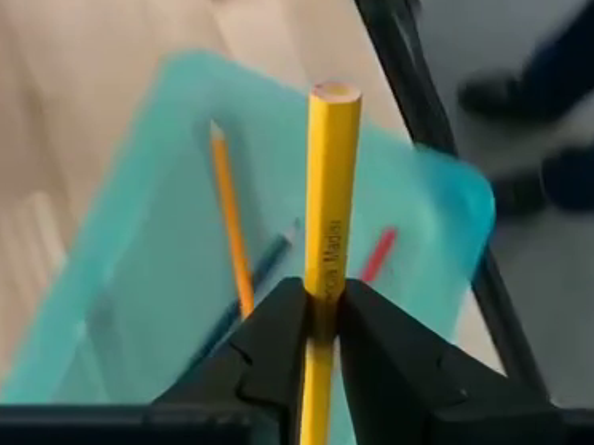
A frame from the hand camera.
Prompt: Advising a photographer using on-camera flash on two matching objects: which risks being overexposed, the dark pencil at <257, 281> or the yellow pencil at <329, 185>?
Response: the yellow pencil

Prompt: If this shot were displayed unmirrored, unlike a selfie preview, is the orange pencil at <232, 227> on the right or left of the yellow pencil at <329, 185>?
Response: left

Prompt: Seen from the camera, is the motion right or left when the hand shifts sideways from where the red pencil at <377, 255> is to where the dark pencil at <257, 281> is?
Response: left

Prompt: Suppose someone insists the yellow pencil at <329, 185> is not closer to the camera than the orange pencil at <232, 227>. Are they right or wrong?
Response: wrong

